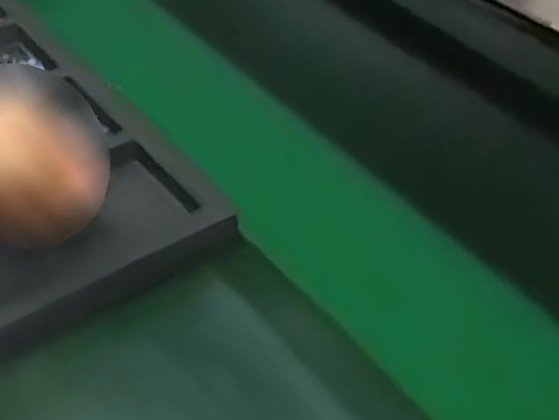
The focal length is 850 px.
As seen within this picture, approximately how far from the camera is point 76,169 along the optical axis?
1.890 ft

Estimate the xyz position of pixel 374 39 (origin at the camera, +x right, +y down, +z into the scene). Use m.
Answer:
(0.101, -0.185, 0.972)

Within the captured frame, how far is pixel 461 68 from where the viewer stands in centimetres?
88.9

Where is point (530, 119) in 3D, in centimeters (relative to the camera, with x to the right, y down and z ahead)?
(22.9, -8.1, 83.4)

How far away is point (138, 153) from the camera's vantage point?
2.222 ft

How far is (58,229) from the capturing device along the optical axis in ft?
1.93

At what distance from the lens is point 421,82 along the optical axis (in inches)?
36.40

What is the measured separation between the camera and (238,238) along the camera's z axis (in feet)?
2.03

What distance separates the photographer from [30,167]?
0.55 metres

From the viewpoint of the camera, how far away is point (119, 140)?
0.68 m

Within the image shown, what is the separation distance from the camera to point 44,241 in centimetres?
59.5

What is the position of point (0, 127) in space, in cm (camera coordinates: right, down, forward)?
(-18.1, -5.4, 53.9)
